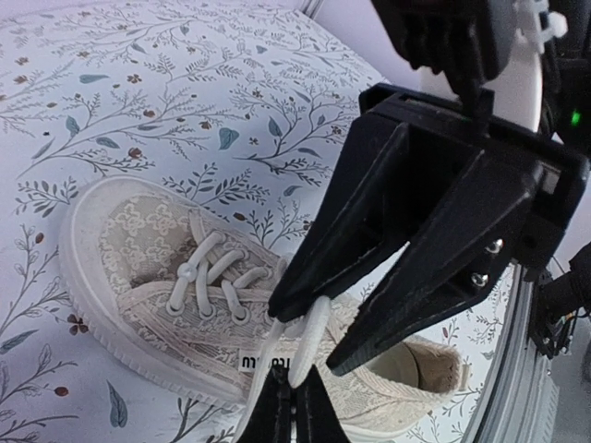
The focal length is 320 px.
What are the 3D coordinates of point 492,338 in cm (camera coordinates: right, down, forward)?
(22.8, 13.8, 29.2)

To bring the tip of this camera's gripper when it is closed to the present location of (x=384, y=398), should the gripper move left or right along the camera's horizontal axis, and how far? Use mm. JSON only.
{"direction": "right", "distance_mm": 44}

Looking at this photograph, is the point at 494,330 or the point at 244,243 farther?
the point at 494,330

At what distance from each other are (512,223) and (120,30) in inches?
17.67

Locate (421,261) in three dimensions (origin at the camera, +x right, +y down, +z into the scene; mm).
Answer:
(35, 12, 81)

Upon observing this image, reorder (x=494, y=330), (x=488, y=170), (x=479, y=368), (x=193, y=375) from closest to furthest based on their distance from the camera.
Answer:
(x=488, y=170), (x=193, y=375), (x=479, y=368), (x=494, y=330)

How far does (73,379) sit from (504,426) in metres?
0.38

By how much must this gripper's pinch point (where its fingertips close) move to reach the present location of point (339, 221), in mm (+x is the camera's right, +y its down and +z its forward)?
(14, -51, 2)

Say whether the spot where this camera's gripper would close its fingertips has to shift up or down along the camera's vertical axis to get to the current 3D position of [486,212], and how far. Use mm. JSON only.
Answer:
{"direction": "up", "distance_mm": 53}

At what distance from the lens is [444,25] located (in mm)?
61

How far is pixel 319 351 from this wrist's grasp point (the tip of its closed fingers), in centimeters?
4.1

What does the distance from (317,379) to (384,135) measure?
3.23 inches

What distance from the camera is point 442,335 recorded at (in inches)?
10.34

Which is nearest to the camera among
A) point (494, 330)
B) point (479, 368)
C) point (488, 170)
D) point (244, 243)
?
point (488, 170)

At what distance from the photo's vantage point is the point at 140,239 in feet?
0.51

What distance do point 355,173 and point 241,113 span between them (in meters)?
0.24

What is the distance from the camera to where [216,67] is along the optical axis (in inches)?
13.79

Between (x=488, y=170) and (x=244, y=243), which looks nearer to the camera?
(x=488, y=170)

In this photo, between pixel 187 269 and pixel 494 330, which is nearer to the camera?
pixel 187 269

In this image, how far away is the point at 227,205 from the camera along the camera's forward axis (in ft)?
0.80

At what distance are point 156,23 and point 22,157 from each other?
0.29 m

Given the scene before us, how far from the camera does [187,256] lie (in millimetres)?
169

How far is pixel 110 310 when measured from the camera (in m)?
0.12

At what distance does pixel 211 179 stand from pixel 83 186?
4.08 inches

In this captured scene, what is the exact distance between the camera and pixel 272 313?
3.67 inches

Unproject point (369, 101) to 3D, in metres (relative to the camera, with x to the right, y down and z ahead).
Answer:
(0.033, -0.050, 0.127)

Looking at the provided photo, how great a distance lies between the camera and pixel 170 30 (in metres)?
0.36
